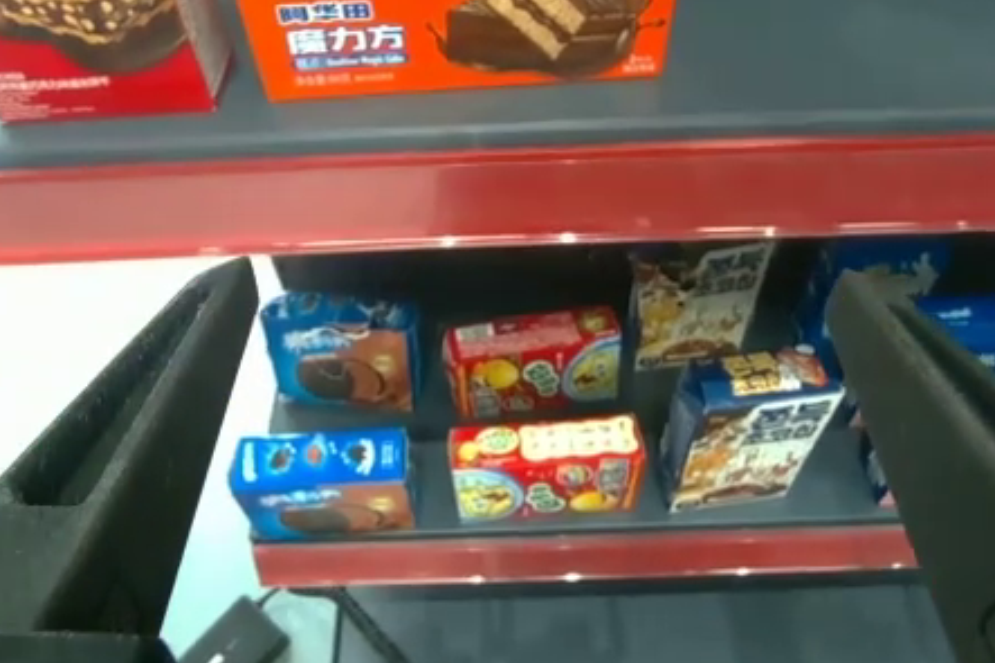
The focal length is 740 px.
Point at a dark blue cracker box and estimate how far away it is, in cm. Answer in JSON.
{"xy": [315, 482], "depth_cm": 52.3}
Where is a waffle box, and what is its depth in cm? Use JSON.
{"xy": [66, 1], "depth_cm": 26.2}
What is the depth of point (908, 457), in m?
0.103
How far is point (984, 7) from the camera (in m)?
0.342
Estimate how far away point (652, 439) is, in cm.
62.7
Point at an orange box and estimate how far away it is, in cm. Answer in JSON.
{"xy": [389, 5], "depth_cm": 27.5}
